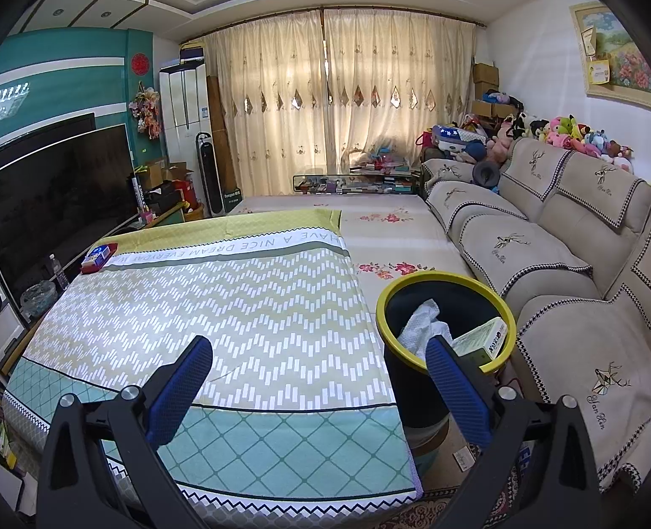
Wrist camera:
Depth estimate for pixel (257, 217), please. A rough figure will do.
Pixel (257, 217) is at a depth of 55 centimeters.
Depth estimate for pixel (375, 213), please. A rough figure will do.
Pixel (375, 213) is at a depth of 207 centimeters.
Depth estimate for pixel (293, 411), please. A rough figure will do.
Pixel (293, 411) is at a depth of 21 centimeters.
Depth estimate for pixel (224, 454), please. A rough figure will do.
Pixel (224, 454) is at a depth of 17 centimeters.
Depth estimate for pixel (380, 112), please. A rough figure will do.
Pixel (380, 112) is at a depth of 246 centimeters.
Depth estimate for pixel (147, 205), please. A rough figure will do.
Pixel (147, 205) is at a depth of 186 centimeters.
